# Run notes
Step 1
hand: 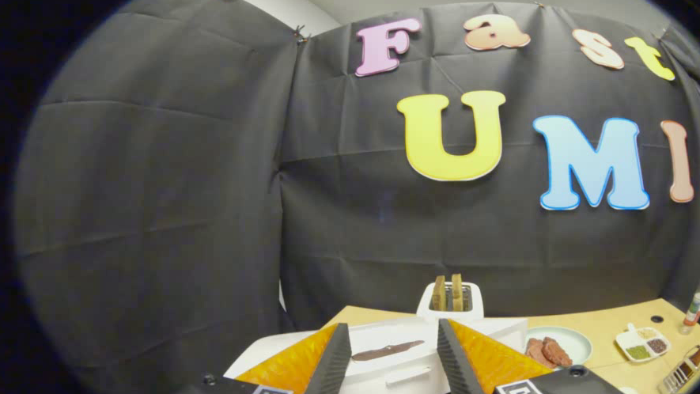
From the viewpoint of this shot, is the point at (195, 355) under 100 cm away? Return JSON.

{"value": true}

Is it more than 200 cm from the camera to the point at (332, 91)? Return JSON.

{"value": false}

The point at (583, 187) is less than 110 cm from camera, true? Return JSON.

{"value": true}

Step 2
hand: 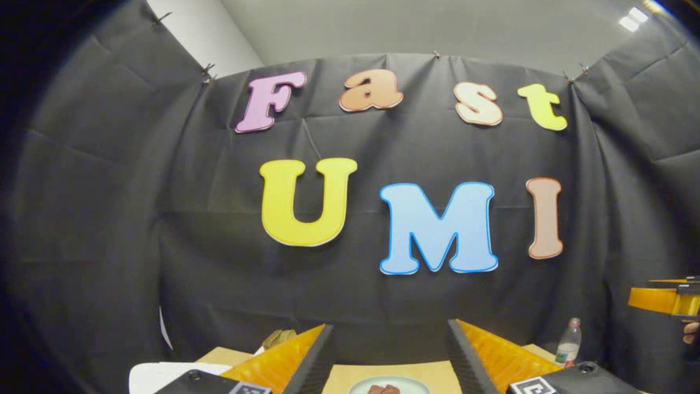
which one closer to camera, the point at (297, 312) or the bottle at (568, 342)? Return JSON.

{"value": "bottle at (568, 342)"}

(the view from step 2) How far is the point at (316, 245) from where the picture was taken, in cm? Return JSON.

{"value_cm": 81}

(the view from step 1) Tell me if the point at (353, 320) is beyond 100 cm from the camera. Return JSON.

{"value": false}

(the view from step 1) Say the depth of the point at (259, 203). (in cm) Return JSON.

{"value_cm": 90}

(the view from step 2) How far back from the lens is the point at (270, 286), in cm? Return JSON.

{"value_cm": 80}

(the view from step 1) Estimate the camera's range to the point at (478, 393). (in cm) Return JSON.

{"value_cm": 5}

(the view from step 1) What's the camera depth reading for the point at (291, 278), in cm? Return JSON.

{"value_cm": 100}

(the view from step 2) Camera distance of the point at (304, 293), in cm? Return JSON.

{"value_cm": 78}

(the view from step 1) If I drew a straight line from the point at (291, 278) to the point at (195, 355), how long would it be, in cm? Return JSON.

{"value_cm": 56}

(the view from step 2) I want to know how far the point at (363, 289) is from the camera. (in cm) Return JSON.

{"value_cm": 76}

